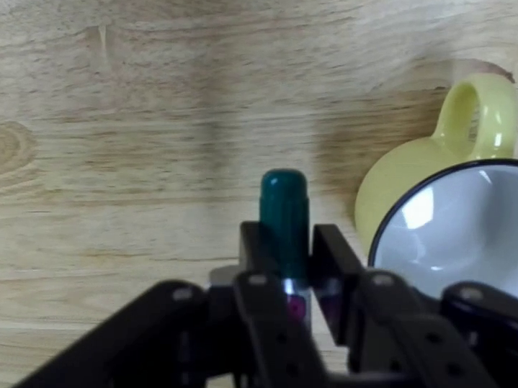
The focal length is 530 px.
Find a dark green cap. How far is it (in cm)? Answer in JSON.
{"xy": [284, 216], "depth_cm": 17.0}
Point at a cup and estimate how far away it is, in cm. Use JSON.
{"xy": [400, 176], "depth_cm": 25.1}
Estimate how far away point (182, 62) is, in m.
0.305
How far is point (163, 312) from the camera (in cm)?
11.3
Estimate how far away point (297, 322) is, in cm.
10.3
